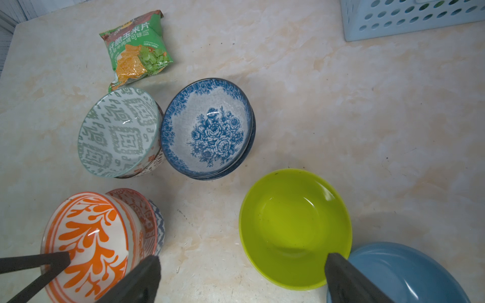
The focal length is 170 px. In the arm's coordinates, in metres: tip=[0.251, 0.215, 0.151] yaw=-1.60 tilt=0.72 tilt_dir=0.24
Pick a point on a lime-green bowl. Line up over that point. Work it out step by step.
Lime-green bowl: pixel (293, 225)
Spot straight below the gripper: (263, 225)
Offset right in the picture ≈ 0.037 m
Offset up in the picture ≈ 0.001 m
Picture right, in the arm's axes = (cos(yaw), sin(yaw)) = (cos(-1.60), sin(-1.60)) = (-0.029, -1.000)
Picture up, in the arm's axes = (-sin(yaw), cos(yaw)) = (1.000, -0.029)
Move = offset right * picture right + offset up * picture up = 0.037 * (-0.029, -1.000) + 0.001 * (1.000, -0.029) = (0.000, -0.037) m
Target = tip + move = (0.251, 0.215) + (0.000, -0.037) = (0.251, 0.178) m
Length of the move = sqrt(0.000^2 + (-0.037)^2) = 0.037 m
Lined up already (within 0.02 m)? 0.037 >= 0.02, so no
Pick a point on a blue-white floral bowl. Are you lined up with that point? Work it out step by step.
Blue-white floral bowl: pixel (210, 125)
Spot straight below the gripper: (263, 225)
Offset right in the picture ≈ -0.071 m
Offset up in the picture ≈ 0.124 m
Picture right, in the arm's axes = (cos(yaw), sin(yaw)) = (cos(-1.60), sin(-1.60)) = (-0.029, -1.000)
Picture up, in the arm's axes = (-sin(yaw), cos(yaw)) = (1.000, -0.029)
Move = offset right * picture right + offset up * picture up = -0.071 * (-0.029, -1.000) + 0.124 * (1.000, -0.029) = (0.126, 0.067) m
Target = tip + move = (0.251, 0.215) + (0.126, 0.067) = (0.377, 0.282) m
Length of the move = sqrt(0.126^2 + 0.067^2) = 0.143 m
Lined up (within 0.02 m)? 0.143 >= 0.02, so no
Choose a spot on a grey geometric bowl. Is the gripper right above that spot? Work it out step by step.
Grey geometric bowl: pixel (118, 131)
Spot straight below the gripper: (263, 225)
Offset right in the picture ≈ -0.208 m
Offset up in the picture ≈ 0.119 m
Picture right, in the arm's axes = (cos(yaw), sin(yaw)) = (cos(-1.60), sin(-1.60)) = (-0.029, -1.000)
Picture up, in the arm's axes = (-sin(yaw), cos(yaw)) = (1.000, -0.029)
Move = offset right * picture right + offset up * picture up = -0.208 * (-0.029, -1.000) + 0.119 * (1.000, -0.029) = (0.125, 0.205) m
Target = tip + move = (0.251, 0.215) + (0.125, 0.205) = (0.376, 0.420) m
Length of the move = sqrt(0.125^2 + 0.205^2) = 0.240 m
Lined up (within 0.02 m)? 0.240 >= 0.02, so no
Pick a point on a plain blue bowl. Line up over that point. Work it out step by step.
Plain blue bowl: pixel (398, 273)
Spot straight below the gripper: (263, 225)
Offset right in the picture ≈ 0.143 m
Offset up in the picture ≈ -0.040 m
Picture right, in the arm's axes = (cos(yaw), sin(yaw)) = (cos(-1.60), sin(-1.60)) = (-0.029, -1.000)
Picture up, in the arm's axes = (-sin(yaw), cos(yaw)) = (1.000, -0.029)
Move = offset right * picture right + offset up * picture up = 0.143 * (-0.029, -1.000) + (-0.040) * (1.000, -0.029) = (-0.044, -0.142) m
Target = tip + move = (0.251, 0.215) + (-0.044, -0.142) = (0.207, 0.073) m
Length of the move = sqrt((-0.044)^2 + (-0.142)^2) = 0.149 m
Lined up already (within 0.02 m)? 0.149 >= 0.02, so no
